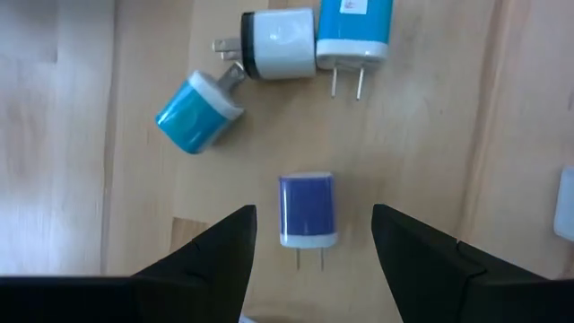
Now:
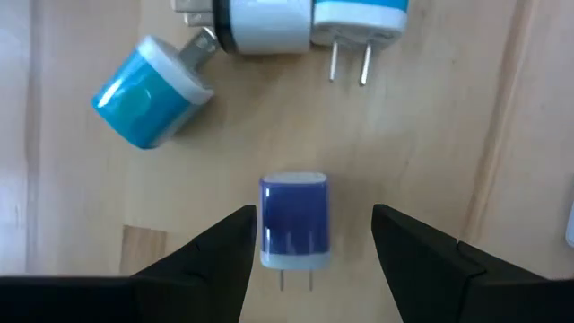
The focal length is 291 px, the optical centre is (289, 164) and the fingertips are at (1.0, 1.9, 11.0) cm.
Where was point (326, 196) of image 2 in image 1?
[331, 188]
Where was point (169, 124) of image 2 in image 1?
[211, 134]
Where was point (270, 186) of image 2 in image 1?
[286, 180]
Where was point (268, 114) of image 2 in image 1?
[286, 125]
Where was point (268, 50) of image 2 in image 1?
[283, 76]
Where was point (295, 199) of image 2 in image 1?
[306, 191]
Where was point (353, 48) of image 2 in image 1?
[353, 70]
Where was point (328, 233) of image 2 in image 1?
[334, 218]
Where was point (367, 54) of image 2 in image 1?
[360, 76]
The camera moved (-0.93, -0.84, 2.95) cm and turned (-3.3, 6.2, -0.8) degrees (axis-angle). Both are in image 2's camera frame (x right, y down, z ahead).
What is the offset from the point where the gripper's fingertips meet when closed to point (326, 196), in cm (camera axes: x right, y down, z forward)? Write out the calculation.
Same point in image 1: (331, 188)
Lens distortion: small
Corrected for the turn = (331, 188) rotated by (3.3, -6.2, 0.8) degrees = (299, 171)
Parallax in x = 299 - 326 = -27 px
Pixels from centre = 299 - 289 = 10 px
Depth = (focal length * move right - pixels from centre * move ahead) / parallax = (291 * (-0.93) - 10 * 2.95) / (-27) = (-270.63 - 29.5) / (-27) = -300.13 / (-27) = 11.1 cm
Right of the camera = (x - centre x) * depth / focal length = (326 - 289) * 11.1 / 291 = 1.4 cm
Down from the camera = (y - centre y) * depth / focal length = (196 - 164) * 11.1 / 291 = 1.2 cm
Offset = (right, down, depth) - fingertips = (1.4, 1.2, 11.1) - (1.0, 1.9, 11.0) = (0.4, -0.7, 0.1) cm
Between the fingers? yes
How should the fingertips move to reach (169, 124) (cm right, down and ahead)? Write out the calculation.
Same point in image 1: (211, 134)
Lens distortion: small, but there's too little parallax to triangulate reliably
Estimated depth: about 10.7 cm
Right of the camera = (x - centre x) * depth / focal length = (169 - 289) * 10.7 / 291 = -4.4 cm
Down from the camera = (y - centre y) * depth / focal length = (124 - 164) * 10.7 / 291 = -1.5 cm
Offset = (right, down, depth) - fingertips = (-4.4, -1.5, 10.7) - (1.0, 1.9, 11.0) = (-5.4, -3.4, -0.3) cm
Between the fingers? no
